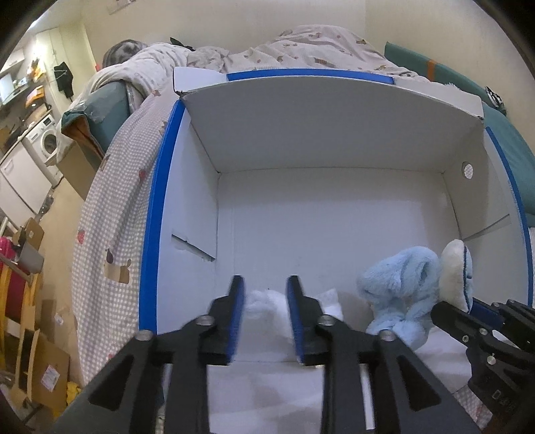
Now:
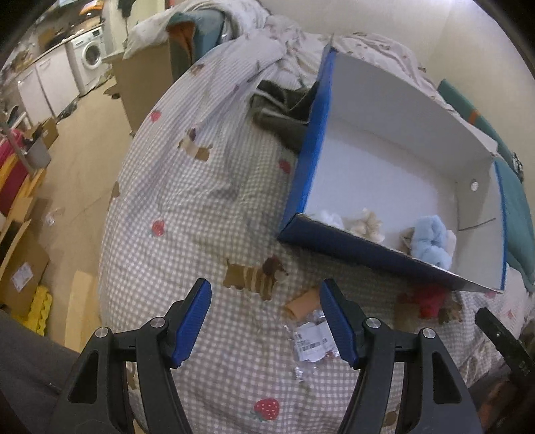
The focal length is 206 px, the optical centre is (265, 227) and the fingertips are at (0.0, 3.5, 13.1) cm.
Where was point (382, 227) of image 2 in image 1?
[336, 292]
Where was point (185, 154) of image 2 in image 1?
[109, 281]
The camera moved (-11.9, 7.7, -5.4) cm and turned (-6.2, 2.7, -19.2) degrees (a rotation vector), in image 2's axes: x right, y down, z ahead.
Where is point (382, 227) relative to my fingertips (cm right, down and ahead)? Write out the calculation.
Match in image 1: (336, 292)
Lens distortion: too large to triangulate
Depth ~ 24.9 cm
Right of the camera ~ 16.0 cm
Down from the camera ~ 0.0 cm
Offset = (right, down, depth) - fingertips = (16.0, 0.0, 24.9) - (0.0, 3.5, 13.1) = (16.0, -3.5, 11.8) cm
Between the fingers? no
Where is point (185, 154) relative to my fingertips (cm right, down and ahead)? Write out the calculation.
Match in image 1: (109, 281)
Lens distortion: too large to triangulate
Depth ~ 26.6 cm
Right of the camera ~ -11.5 cm
Down from the camera ~ -10.4 cm
Offset = (right, down, depth) - fingertips = (-11.5, -10.4, 26.6) - (0.0, 3.5, 13.1) = (-11.5, -13.9, 13.5) cm
Between the fingers? no
